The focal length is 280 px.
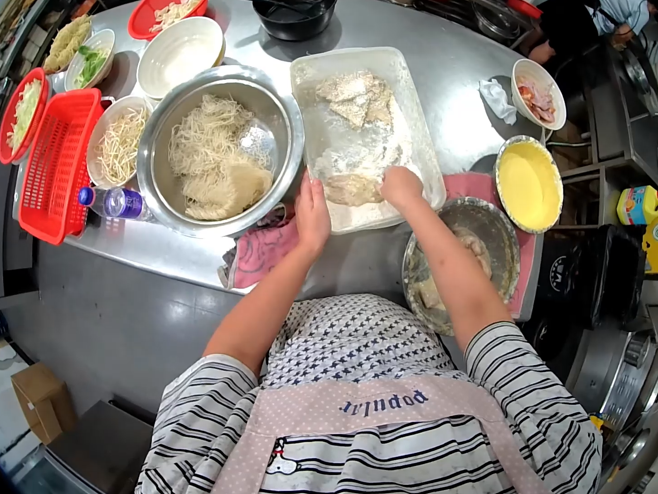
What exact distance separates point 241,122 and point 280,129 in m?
0.090

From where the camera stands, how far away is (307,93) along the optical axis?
56.2cm

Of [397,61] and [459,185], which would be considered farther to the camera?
[459,185]

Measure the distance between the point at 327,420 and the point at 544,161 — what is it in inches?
29.61

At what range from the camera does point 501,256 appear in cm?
55.4

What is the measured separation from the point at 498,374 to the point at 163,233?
673 millimetres

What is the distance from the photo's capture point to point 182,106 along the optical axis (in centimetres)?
46.9

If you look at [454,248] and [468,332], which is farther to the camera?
[454,248]

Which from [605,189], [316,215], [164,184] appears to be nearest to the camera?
[316,215]

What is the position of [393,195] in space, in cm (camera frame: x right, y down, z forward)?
(11.0, -8.9, 46.6)

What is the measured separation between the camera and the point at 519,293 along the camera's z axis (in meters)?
0.620

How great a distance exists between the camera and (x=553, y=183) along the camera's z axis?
1.787 feet

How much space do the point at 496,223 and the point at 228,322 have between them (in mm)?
550

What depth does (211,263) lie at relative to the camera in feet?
1.939

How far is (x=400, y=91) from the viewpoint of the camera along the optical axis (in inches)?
20.90

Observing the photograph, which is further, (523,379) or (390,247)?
(390,247)

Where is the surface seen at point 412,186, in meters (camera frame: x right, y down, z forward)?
(0.142, -0.103, 0.451)

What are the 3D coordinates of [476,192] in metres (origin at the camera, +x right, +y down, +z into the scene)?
(0.353, -0.128, 0.594)

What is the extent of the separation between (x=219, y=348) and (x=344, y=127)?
1.625 ft

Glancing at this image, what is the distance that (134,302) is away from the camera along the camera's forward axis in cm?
132.1

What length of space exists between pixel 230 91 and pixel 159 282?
1190 millimetres

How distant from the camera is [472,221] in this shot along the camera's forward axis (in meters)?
0.569

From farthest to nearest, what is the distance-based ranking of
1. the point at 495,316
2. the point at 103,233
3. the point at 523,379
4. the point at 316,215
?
1. the point at 103,233
2. the point at 316,215
3. the point at 495,316
4. the point at 523,379
